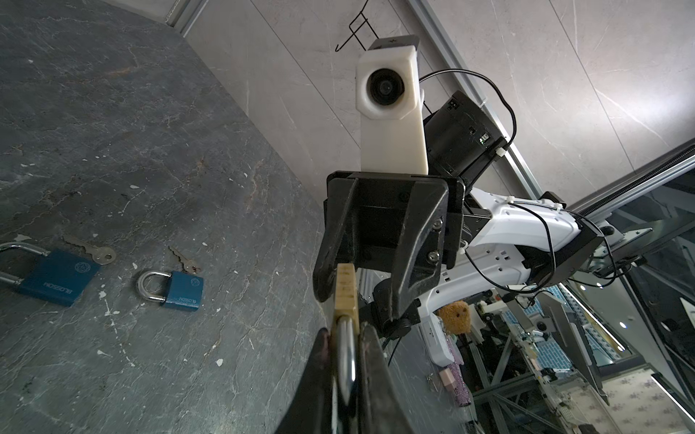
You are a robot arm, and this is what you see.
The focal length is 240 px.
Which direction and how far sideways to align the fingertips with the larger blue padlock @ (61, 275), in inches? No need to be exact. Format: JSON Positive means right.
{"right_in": -9}

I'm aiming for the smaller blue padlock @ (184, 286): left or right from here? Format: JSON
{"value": "left"}

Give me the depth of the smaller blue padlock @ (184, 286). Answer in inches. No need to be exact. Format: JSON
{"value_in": 11}

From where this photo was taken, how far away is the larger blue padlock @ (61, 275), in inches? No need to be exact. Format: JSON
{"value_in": 8}

